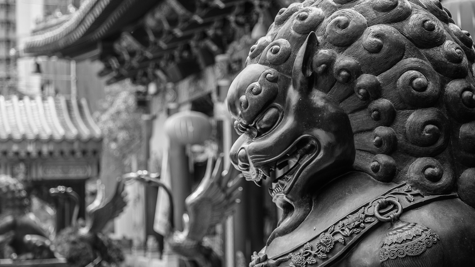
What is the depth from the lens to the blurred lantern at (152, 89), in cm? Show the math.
Edges: (152, 81), (152, 95)
True span across the line of sight ≈ 24.0 cm
Span in the image = 95 - 81 = 14 px
Focal length ≈ 600 px
Depth = focal length · true span / span in the image = 600 · 24.0 / 14 = 1028.6 cm
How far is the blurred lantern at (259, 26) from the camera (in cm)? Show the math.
Edges: (263, 15), (251, 38)
True span across the line of sight ≈ 22.4 cm
Span in the image = √((263 - 251)² + (38 - 15)²) = 26 px
Depth = focal length · true span / span in the image = 600 · 22.4 / 26 = 516.9 cm
